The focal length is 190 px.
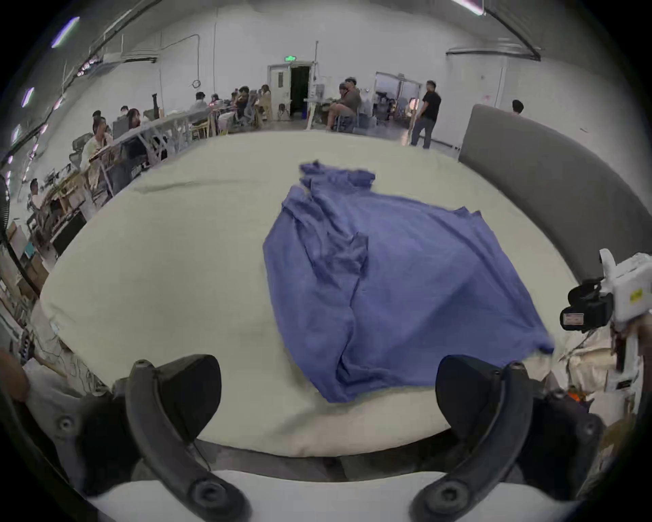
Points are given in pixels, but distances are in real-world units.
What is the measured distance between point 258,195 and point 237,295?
274 mm

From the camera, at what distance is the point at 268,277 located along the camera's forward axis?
0.261m

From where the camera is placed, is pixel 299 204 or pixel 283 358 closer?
pixel 283 358

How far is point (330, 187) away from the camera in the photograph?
0.449 meters

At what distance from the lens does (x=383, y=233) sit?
33.7 cm

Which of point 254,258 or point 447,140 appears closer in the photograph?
point 254,258

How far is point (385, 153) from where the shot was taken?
0.823 m

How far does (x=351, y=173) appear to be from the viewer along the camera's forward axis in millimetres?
492

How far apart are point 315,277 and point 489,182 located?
132.6 centimetres

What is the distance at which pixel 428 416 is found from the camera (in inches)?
5.88

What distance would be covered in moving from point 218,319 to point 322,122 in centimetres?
490.6

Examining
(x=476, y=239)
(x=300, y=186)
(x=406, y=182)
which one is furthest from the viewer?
(x=406, y=182)

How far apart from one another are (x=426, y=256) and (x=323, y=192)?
0.845ft

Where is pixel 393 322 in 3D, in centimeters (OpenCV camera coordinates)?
(8.2, 7.4, 21.9)

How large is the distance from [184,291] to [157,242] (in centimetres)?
17.5

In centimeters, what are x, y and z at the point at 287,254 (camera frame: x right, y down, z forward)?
(-5.8, -1.1, 28.8)

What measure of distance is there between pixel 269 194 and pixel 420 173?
1.968ft

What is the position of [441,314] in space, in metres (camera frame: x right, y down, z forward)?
(0.160, 0.073, 0.232)

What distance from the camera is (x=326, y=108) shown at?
11.142 ft

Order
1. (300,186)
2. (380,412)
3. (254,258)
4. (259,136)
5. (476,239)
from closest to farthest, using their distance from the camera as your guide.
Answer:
(380,412)
(254,258)
(476,239)
(300,186)
(259,136)

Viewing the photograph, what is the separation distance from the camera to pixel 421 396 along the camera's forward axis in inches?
6.62

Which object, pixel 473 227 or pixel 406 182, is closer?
pixel 473 227

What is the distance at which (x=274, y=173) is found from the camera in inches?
20.57
